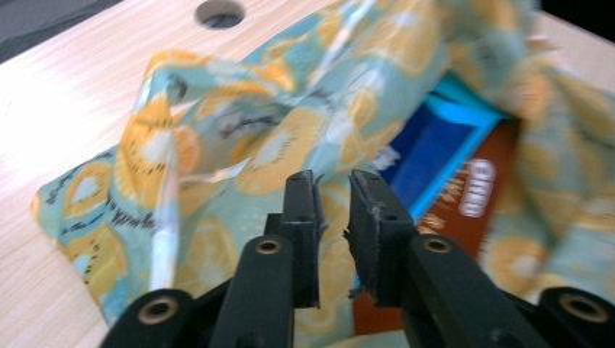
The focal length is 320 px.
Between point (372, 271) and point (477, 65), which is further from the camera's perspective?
point (477, 65)

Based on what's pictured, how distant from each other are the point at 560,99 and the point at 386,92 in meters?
0.12

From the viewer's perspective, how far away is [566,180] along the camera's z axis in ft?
0.62

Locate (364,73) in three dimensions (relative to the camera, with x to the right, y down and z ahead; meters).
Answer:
(0.028, -0.049, 0.154)

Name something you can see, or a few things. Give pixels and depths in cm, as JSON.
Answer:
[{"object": "brown Oreo box", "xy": [479, 196], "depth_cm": 18.4}, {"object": "blue box", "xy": [428, 145], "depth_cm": 19.4}]

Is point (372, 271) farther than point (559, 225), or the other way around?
point (559, 225)

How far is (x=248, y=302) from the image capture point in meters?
0.05

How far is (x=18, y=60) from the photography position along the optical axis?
0.27 m

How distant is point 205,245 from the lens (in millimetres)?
151

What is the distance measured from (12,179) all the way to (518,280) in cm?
34.3

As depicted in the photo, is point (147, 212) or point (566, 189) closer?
point (147, 212)

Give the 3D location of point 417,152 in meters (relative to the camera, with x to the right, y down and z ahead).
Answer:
(0.067, -0.013, 0.192)

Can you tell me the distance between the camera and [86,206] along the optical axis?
7.16 inches

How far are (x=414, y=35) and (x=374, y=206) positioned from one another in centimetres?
12.2

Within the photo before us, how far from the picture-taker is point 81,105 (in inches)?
9.92

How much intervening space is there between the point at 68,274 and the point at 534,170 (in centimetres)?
29.4

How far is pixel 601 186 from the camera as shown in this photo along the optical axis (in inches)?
7.50

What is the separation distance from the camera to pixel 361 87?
150 mm
